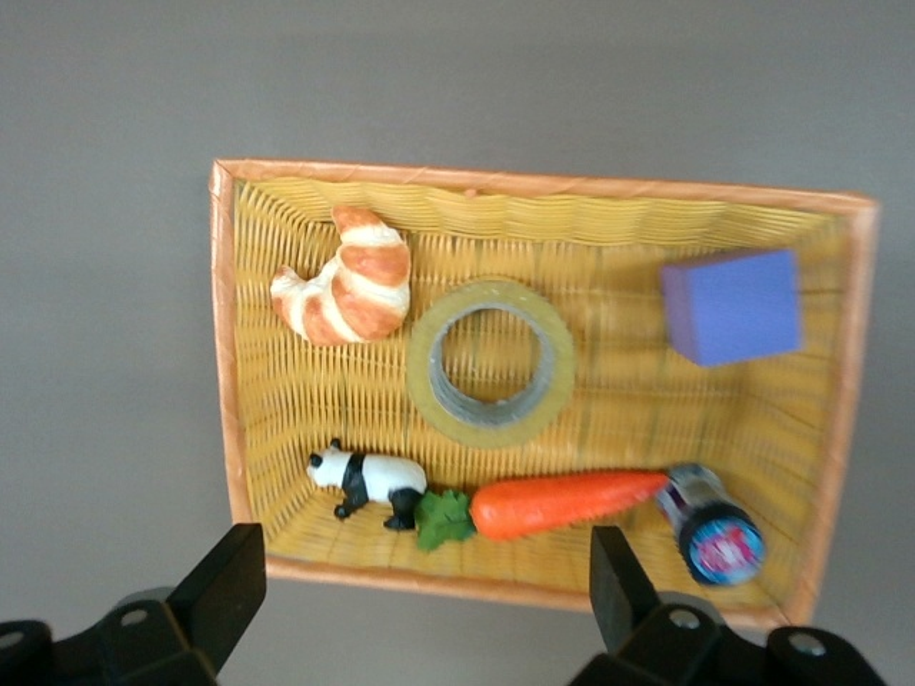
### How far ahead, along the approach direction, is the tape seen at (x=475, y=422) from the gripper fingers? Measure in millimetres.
212

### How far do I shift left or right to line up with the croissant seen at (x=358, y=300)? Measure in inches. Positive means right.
-2.3

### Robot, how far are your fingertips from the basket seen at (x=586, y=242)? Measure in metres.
0.276

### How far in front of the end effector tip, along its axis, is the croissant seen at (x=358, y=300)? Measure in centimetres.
20.1

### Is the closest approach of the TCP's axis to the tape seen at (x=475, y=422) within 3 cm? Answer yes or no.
yes

